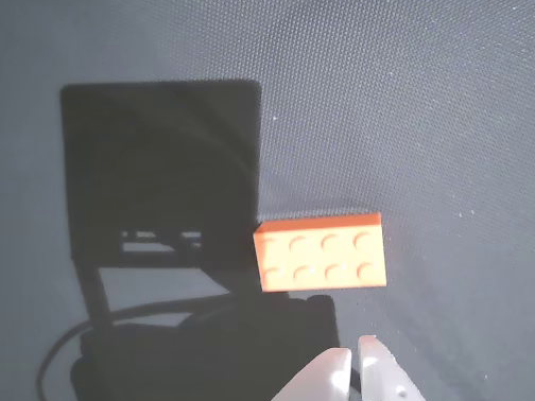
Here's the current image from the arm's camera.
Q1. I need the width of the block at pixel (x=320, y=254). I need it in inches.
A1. Something like 0.7 in.

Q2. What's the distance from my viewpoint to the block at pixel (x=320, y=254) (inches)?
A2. That's 3.3 in.

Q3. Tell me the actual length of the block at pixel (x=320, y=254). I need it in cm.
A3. 2.9 cm, roughly.

